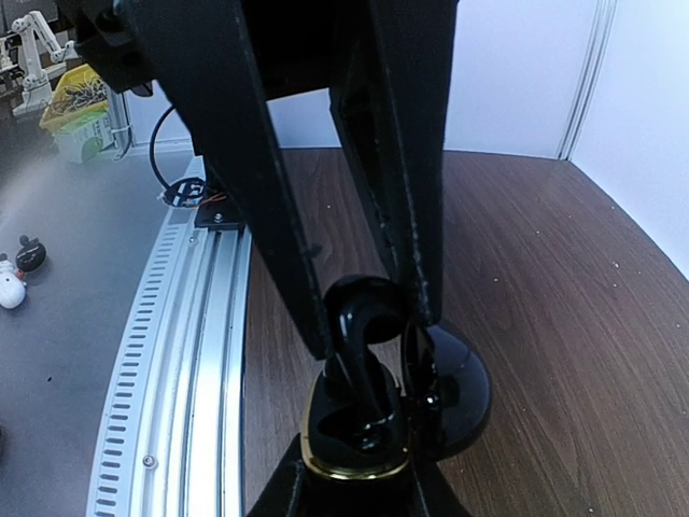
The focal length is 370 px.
> Which one is more distant from the lens: the spot at pixel (546, 291) or the spot at pixel (589, 197)?
Options: the spot at pixel (546, 291) | the spot at pixel (589, 197)
the spot at pixel (589, 197)
> Determine whether the spot at pixel (356, 392) or the spot at pixel (504, 377) is closer to the camera.
Options: the spot at pixel (504, 377) | the spot at pixel (356, 392)
the spot at pixel (356, 392)
> From this vantage point, how far off is the spot at pixel (346, 351)?
Options: 3 inches | 5 inches
3 inches
> For this image, determine the depth of the spot at pixel (385, 417). A rough figure will do.
3 inches
> The spot at pixel (210, 82) is how far from the camera? A rough figure will do.
2 inches
> How far is the spot at pixel (385, 417) from the spot at pixel (504, 377)?
Options: 5 inches | 56 inches | 26 inches | 12 inches
12 inches
